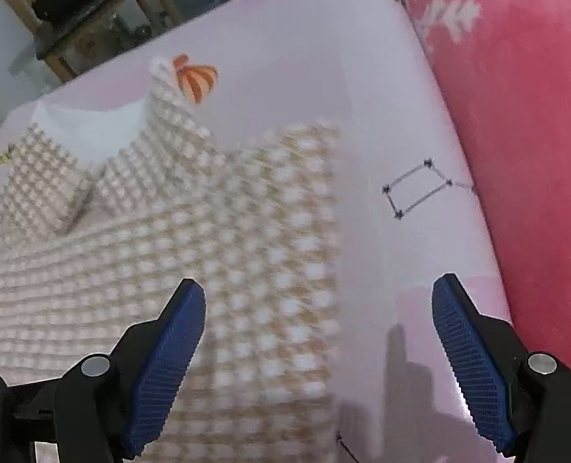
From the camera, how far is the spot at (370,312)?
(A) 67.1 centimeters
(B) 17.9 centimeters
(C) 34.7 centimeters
B

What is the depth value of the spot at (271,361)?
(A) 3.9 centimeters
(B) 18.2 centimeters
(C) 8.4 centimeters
B

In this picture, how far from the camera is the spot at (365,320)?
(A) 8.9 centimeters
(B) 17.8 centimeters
B

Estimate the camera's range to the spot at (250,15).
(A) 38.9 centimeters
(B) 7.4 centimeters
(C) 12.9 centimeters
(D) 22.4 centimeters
A

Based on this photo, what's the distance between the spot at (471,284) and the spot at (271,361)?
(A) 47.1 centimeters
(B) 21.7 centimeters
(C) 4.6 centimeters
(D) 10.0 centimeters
D

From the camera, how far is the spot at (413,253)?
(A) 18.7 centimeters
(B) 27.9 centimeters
A

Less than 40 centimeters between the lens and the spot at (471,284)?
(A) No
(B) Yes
B

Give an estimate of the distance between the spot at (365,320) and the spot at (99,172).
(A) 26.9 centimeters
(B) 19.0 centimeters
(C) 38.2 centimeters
A

